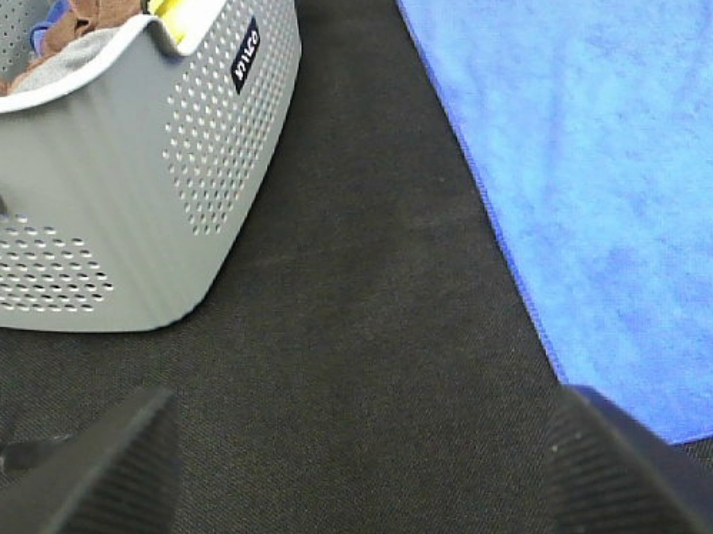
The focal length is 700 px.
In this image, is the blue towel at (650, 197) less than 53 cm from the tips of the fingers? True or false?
true

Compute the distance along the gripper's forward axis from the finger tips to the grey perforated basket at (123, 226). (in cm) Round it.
The grey perforated basket at (123, 226): 25 cm.

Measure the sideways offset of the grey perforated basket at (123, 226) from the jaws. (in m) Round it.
My estimate is 0.12 m left.

